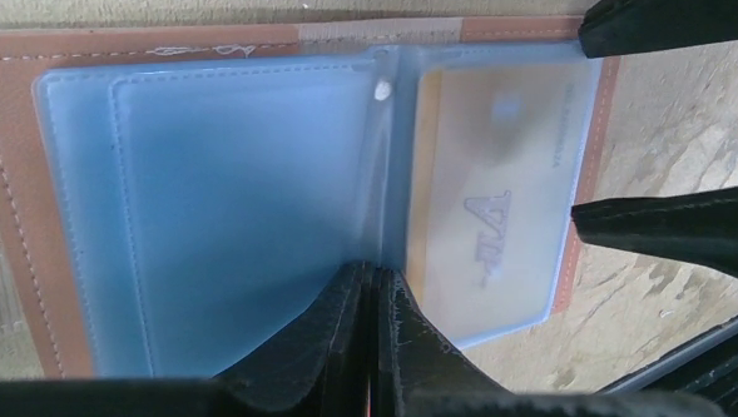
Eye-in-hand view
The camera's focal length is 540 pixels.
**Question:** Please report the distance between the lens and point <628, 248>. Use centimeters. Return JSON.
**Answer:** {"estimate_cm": 11.9}

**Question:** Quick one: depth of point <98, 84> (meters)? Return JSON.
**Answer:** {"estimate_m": 0.098}

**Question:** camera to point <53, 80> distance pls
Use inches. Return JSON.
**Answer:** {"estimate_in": 3.8}

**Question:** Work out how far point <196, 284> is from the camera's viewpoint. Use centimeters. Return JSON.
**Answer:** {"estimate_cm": 12.1}

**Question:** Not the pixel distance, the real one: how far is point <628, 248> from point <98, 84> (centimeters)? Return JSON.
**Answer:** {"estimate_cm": 11.3}

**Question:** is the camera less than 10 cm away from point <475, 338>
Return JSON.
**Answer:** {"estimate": false}

